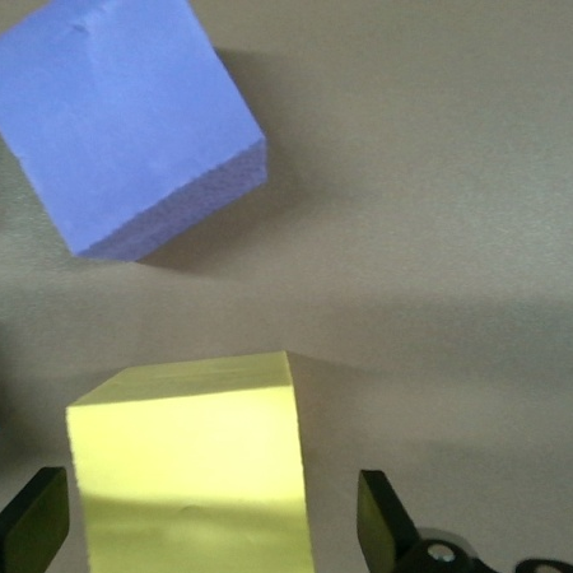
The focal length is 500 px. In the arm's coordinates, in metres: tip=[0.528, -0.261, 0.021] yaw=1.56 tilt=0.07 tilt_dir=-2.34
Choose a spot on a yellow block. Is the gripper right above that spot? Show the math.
Yellow block: at (195, 489)
Where the gripper would land: (212, 497)
Gap right in the image ≈ 0.000 m
Gap up in the image ≈ 0.016 m
Image right, in the arm's axes = (cos(yaw), sin(yaw)) = (cos(1.56), sin(1.56)) = (0.011, 1.000)
Image up, in the arm's axes = (-sin(yaw), cos(yaw)) = (-1.000, 0.011)
Move = gap right * image right + gap up * image up = 0.000 * (0.011, 1.000) + 0.016 * (-1.000, 0.011) = (-0.016, 0.000) m
New position = tip + move = (0.528, -0.261) + (-0.016, 0.000) = (0.512, -0.261) m
Length of the move = sqrt((-0.016)^2 + 0.000^2) = 0.016 m
Lined up (within 0.02 m)? 0.016 < 0.02, so yes
